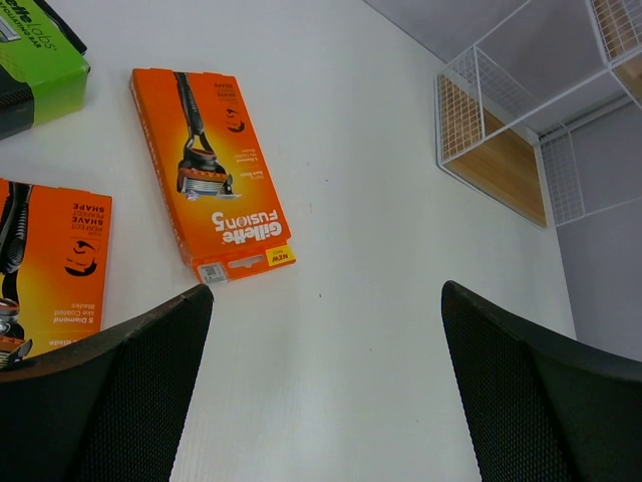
Where in 3D space is the orange pack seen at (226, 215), relative to the camera? Use the camera axes x right, y down, z forward and give the answer in inches.
(-3.5, -0.9, 13.6)
